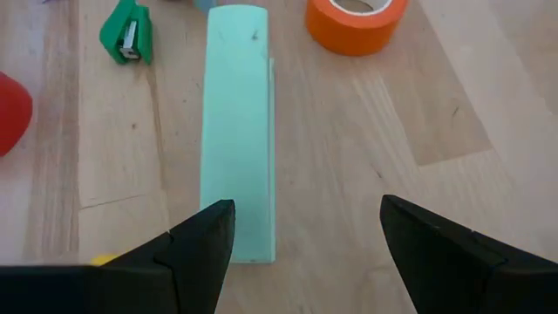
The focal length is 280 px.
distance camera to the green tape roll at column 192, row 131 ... not visible
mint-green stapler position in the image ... column 237, row 122
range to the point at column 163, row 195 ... 152 mm
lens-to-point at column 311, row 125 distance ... 166 mm
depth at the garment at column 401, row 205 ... not found
